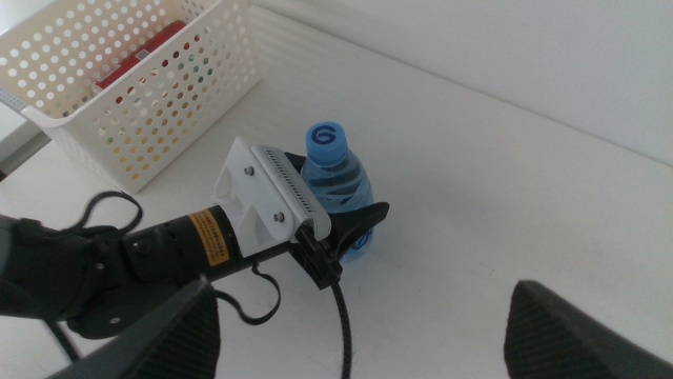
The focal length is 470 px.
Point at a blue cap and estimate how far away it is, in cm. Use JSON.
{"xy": [326, 135], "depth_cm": 35.5}
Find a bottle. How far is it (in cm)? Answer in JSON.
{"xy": [332, 170], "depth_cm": 36.9}
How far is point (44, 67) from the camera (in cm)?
56.4
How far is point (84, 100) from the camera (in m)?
0.624
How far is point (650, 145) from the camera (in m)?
0.504
